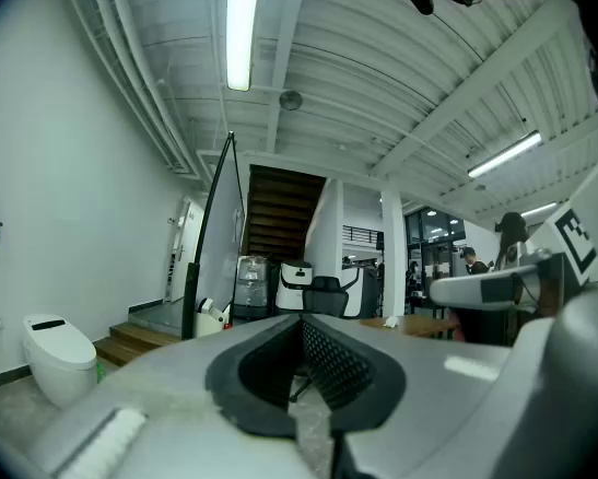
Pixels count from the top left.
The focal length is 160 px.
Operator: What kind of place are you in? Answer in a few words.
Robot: An indoor workspace with a staircase
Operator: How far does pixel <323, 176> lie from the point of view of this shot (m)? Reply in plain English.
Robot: It's 2.38 metres away.
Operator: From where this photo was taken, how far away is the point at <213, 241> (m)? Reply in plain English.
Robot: Close to 0.64 metres.
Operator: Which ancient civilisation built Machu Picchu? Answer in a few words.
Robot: The Inca
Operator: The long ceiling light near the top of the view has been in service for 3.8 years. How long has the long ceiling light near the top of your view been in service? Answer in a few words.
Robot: 3.8 years
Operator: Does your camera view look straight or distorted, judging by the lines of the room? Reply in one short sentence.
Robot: The view is distorted, with the room's lines bent as in a wide-angle fisheye image.
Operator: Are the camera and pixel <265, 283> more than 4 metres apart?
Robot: no
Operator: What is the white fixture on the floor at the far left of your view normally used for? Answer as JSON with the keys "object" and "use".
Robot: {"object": "toilet", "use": "disposing of human waste by flushing it away"}
